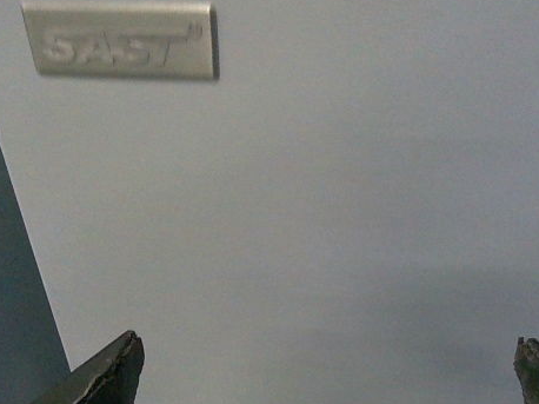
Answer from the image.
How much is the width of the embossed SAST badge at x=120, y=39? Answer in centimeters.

Roughly 2.8 centimeters.

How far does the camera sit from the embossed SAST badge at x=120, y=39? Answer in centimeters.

The camera is 18.9 centimeters from the embossed SAST badge at x=120, y=39.

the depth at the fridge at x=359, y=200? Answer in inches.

Estimated at 8.3 inches.

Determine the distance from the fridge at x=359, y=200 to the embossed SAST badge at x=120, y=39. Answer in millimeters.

Roughly 120 millimeters in a straight line.

